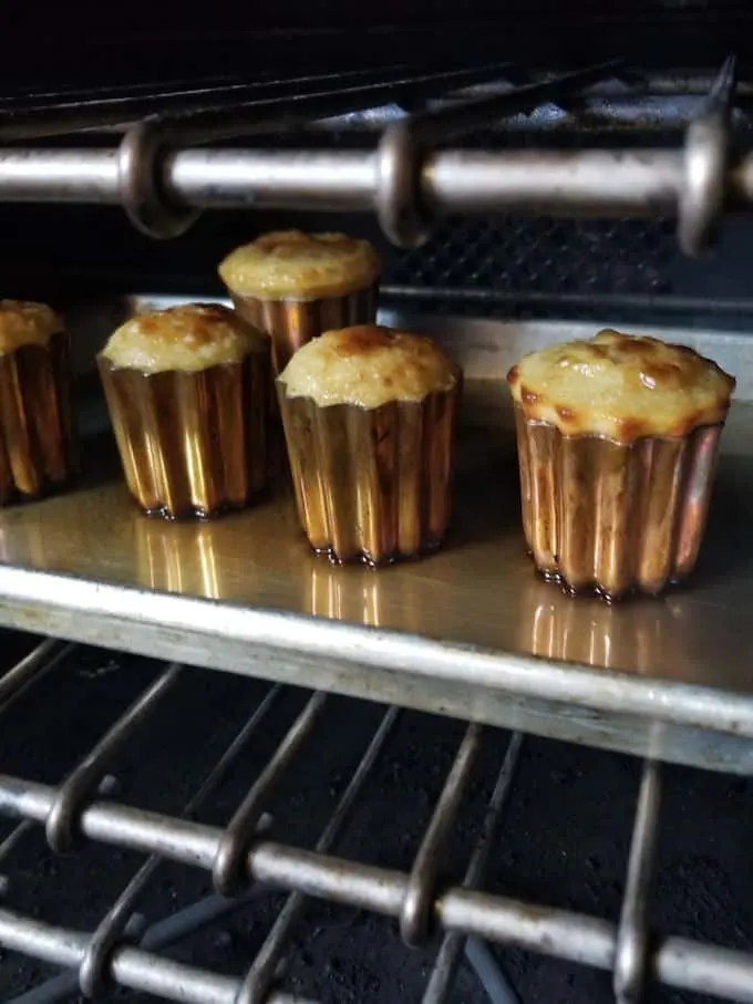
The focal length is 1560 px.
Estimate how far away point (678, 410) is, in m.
0.373
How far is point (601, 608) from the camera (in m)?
0.386
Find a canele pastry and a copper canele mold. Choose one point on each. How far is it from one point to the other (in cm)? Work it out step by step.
Canele pastry: at (618, 459), depth ≈ 37.3 cm
Copper canele mold: at (615, 505), depth ≈ 37.9 cm
Gap in the image plane ≈ 1.1 cm
Depth gap = 37.9 − 37.3 = 0.6 cm
Straight-line distance = √(gap in the image plane² + depth gap²) = √(1.1² + 0.6²) = 1.3 cm
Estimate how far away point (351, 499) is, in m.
0.404
